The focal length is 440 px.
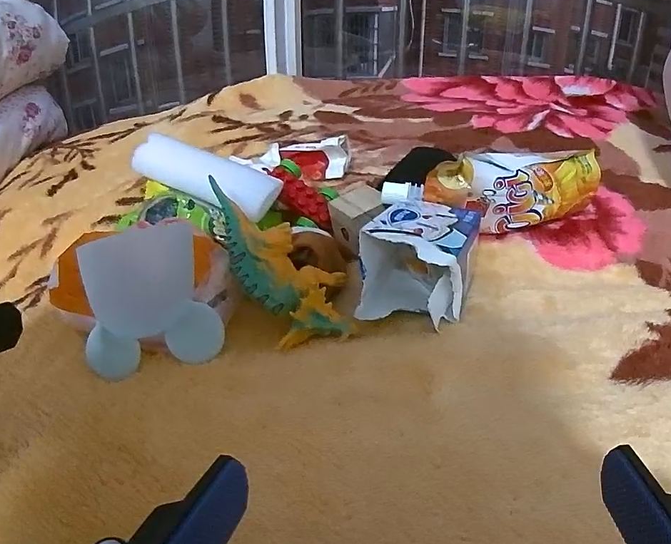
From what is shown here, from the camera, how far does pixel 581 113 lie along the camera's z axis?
53.6 cm

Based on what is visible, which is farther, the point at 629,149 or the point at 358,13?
the point at 358,13

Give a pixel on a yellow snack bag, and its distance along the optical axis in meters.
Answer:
(535, 191), 0.291 meters

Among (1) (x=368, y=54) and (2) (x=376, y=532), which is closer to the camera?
(2) (x=376, y=532)

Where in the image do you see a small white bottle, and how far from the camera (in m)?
[403, 191], 0.292 m

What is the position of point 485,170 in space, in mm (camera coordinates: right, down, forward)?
(96, -70, 275)

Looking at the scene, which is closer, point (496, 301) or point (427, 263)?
point (427, 263)

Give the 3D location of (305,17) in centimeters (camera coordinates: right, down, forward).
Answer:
(-7.7, -47.4, 72.1)

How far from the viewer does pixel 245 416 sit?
184mm

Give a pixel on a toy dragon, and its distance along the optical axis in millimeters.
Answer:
(278,276), 229 millimeters

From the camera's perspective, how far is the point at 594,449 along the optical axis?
0.476ft

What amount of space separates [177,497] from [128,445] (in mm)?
40

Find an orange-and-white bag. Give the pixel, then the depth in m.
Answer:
(71,276), 0.232 m

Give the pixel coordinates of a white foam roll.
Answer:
(205, 173)

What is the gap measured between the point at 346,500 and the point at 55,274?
216 millimetres

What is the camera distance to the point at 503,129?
50.1 cm

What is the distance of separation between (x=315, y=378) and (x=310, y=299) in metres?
0.044

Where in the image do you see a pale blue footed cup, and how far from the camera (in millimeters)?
[146, 291], 209 millimeters

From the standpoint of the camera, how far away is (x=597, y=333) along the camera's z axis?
212 mm

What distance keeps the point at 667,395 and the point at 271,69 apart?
2.261 feet

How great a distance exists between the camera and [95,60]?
31.68 inches

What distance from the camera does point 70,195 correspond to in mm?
455

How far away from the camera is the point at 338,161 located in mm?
398
